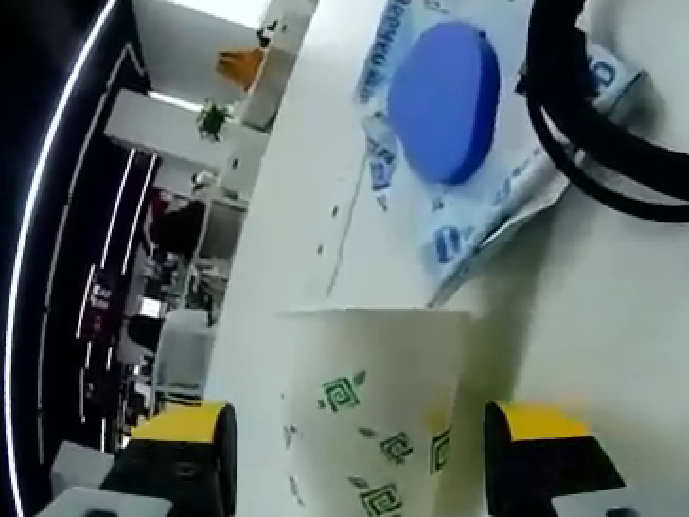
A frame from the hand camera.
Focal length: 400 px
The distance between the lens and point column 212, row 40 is 4.08 metres.
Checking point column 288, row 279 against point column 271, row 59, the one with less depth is point column 288, row 279.
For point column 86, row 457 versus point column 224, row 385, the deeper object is point column 86, row 457.
